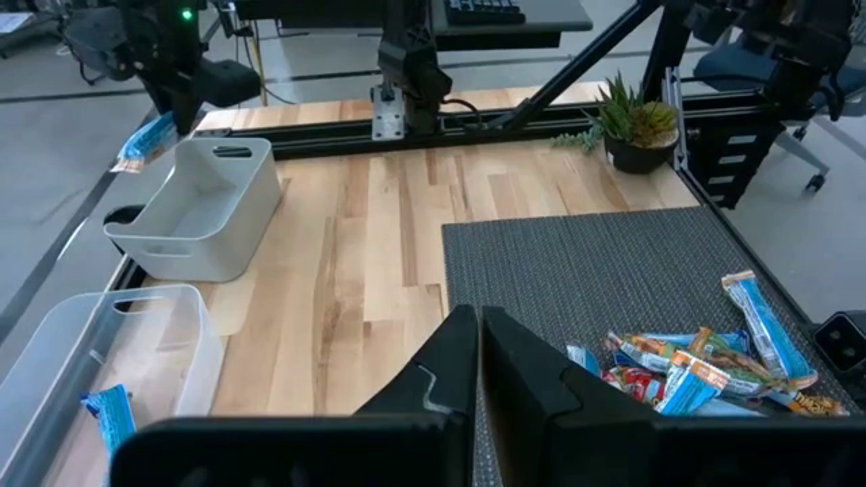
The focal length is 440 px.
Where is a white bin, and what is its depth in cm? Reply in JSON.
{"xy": [199, 254], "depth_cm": 48.0}
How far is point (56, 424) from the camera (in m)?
0.394
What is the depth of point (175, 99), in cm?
45.5
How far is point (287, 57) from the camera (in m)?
2.987
